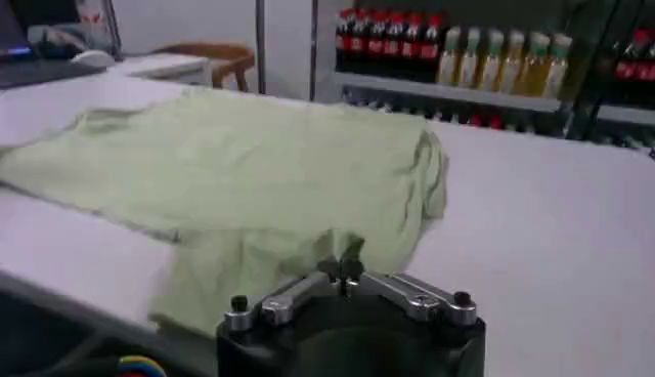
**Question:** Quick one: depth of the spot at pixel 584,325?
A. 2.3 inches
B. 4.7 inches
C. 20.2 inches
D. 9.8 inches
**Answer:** D

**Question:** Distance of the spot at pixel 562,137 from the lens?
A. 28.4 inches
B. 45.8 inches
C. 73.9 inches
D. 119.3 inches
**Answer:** B

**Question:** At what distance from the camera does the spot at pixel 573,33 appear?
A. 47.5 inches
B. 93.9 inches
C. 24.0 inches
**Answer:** A

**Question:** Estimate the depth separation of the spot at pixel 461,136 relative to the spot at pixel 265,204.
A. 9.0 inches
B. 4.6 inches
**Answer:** A

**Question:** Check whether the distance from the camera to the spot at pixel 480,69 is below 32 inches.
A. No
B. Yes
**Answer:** A

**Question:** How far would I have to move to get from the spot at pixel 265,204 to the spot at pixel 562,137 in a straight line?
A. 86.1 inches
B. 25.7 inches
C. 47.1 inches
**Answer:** C

